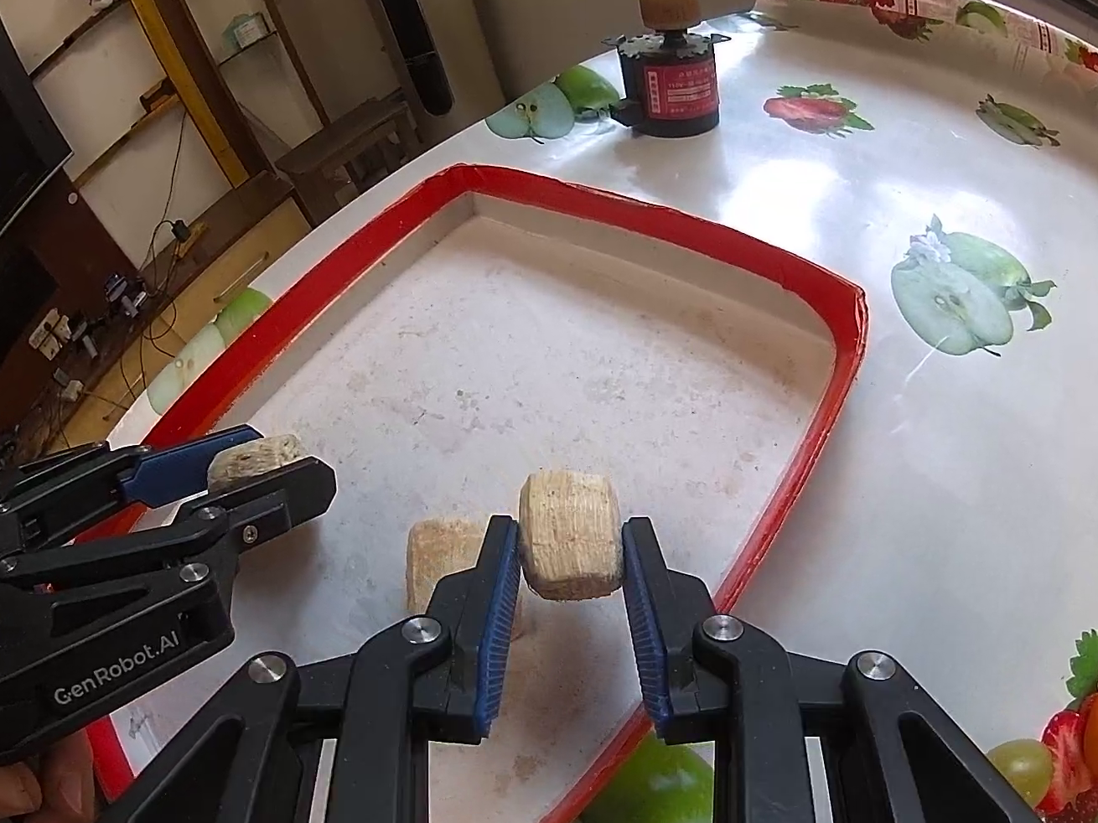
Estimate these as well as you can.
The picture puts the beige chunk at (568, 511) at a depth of 12 cm.
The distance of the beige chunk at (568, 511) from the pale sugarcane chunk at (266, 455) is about 11 cm.
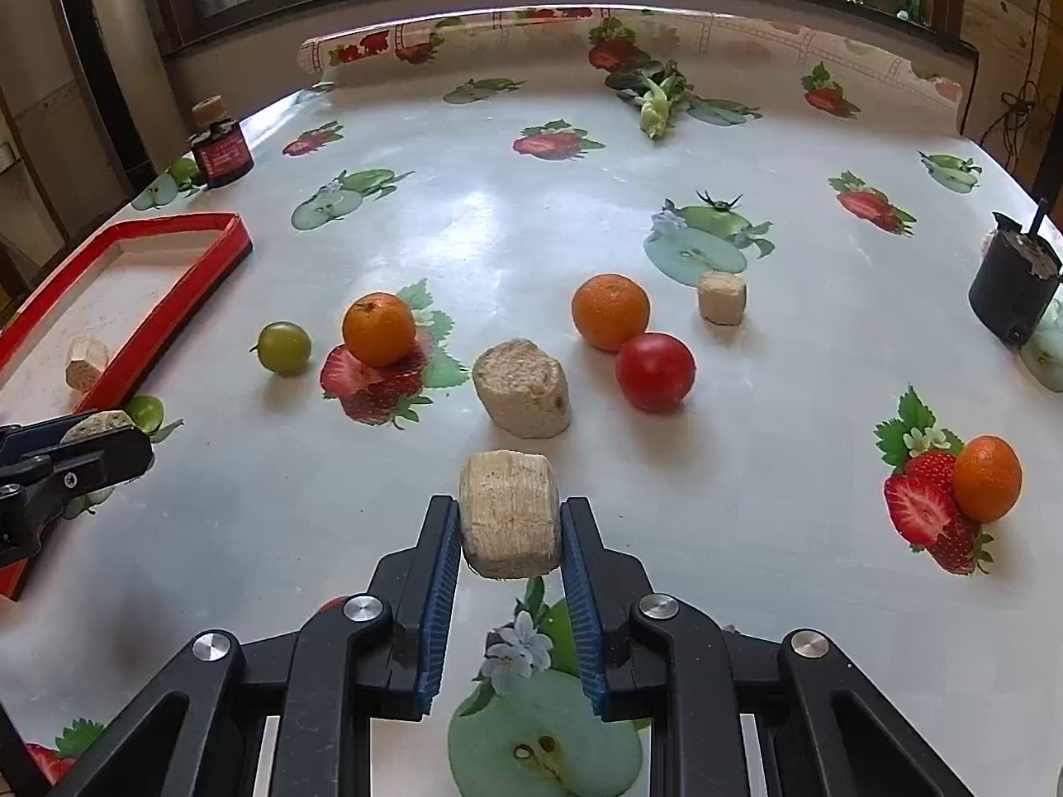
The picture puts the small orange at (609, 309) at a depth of 22 cm.
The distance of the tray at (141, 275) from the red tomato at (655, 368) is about 40 cm.
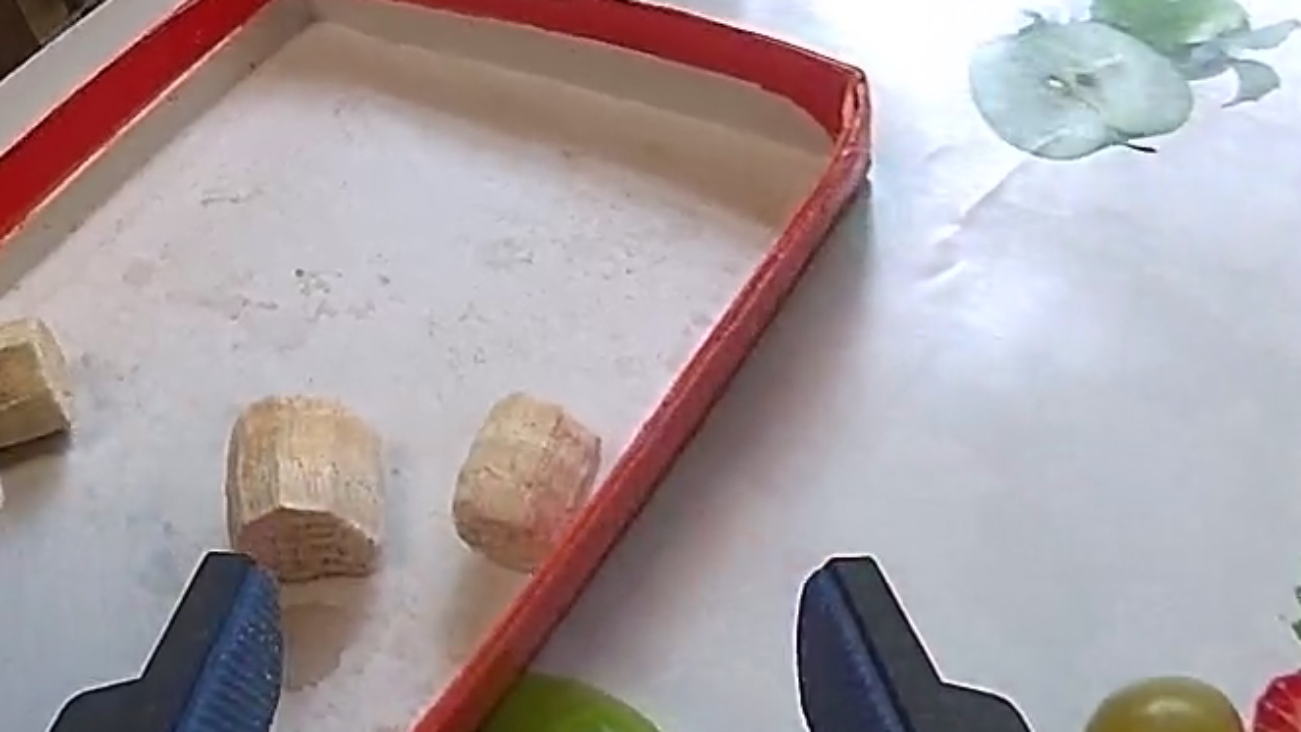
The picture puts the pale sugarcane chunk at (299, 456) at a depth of 23 cm.
